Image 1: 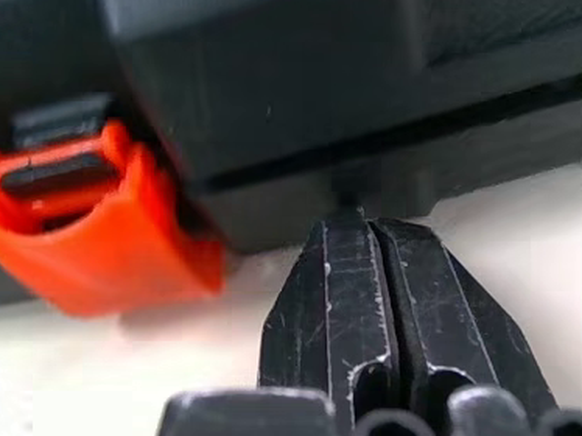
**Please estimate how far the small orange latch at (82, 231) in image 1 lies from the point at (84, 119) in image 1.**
0.015m.

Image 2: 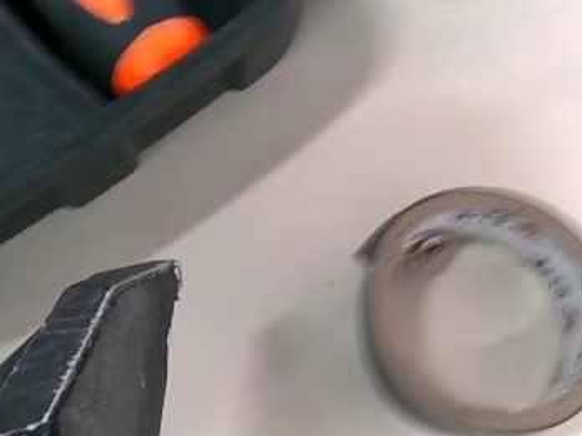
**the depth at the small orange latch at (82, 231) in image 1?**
0.083m.

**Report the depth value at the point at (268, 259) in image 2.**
0.139m.

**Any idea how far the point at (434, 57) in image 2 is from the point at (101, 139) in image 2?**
0.081m.

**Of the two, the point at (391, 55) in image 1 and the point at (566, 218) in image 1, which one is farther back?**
The point at (566, 218) in image 1.

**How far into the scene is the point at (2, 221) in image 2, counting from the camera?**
0.125m.

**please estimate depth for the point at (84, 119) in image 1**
0.084m.

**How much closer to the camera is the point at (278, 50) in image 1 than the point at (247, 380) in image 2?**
0.058m.

